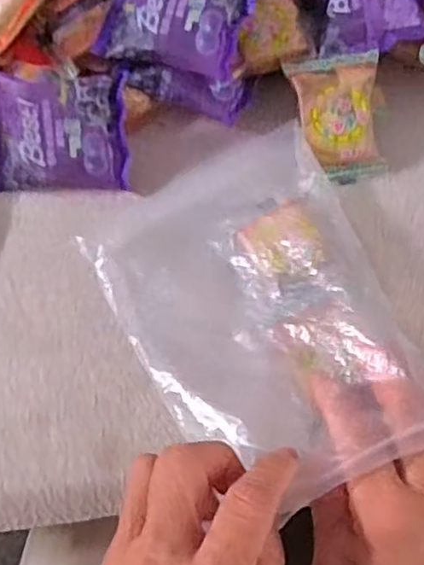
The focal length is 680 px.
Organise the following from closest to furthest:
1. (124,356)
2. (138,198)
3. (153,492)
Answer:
(153,492), (124,356), (138,198)

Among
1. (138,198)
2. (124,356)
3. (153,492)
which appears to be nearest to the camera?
(153,492)

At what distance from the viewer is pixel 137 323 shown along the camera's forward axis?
14.31 inches

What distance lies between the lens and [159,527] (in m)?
0.256

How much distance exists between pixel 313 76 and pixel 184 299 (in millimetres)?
144

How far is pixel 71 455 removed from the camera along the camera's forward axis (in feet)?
1.118

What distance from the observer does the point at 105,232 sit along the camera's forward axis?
1.270ft

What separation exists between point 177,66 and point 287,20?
0.068m

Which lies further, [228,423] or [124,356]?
[124,356]

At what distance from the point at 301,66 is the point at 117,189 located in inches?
4.87

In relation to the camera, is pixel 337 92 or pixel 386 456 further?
pixel 337 92

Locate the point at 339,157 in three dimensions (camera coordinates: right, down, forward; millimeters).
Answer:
(71, -68, 389)

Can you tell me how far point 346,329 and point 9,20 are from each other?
25.2cm

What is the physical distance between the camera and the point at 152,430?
34.2 cm

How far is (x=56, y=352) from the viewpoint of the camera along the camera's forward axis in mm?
367

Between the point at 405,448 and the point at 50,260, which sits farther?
the point at 50,260

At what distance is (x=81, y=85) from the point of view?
1.255 ft

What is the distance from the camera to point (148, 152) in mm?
419

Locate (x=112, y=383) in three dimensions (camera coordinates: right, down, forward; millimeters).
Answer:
(-52, 53, 356)

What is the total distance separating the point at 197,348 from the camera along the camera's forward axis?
353 millimetres

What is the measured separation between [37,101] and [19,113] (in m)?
0.013

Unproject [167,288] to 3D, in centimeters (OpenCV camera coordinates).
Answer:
(-2.4, 0.4, 37.2)

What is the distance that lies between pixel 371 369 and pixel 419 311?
7.1 cm
